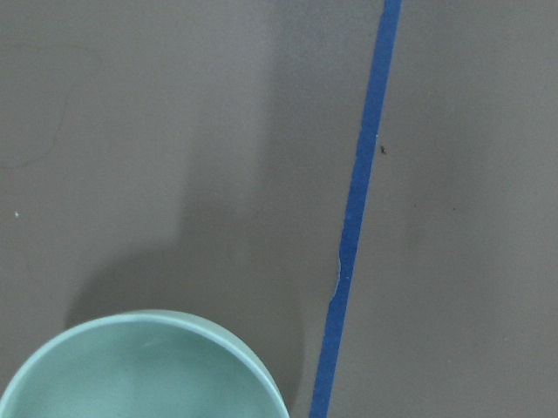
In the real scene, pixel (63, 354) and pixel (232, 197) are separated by 0.111 m, point to point.
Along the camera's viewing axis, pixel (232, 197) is 0.225 m out.
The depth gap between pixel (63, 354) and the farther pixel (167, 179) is 0.041 m.
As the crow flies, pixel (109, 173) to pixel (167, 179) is 0.033 m.
